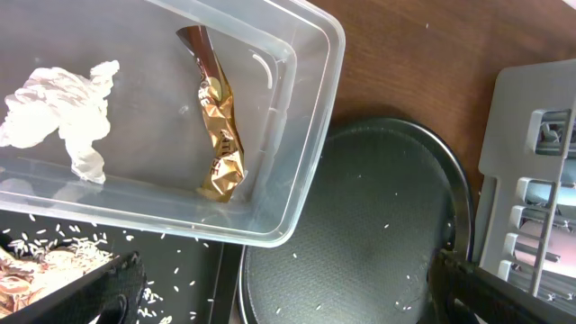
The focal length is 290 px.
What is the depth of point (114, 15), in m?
0.257
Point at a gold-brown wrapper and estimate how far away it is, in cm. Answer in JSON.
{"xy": [220, 135], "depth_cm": 27.5}
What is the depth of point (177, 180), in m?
0.289
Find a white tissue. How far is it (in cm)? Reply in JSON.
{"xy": [58, 113], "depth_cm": 21.2}
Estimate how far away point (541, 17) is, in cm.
49.3
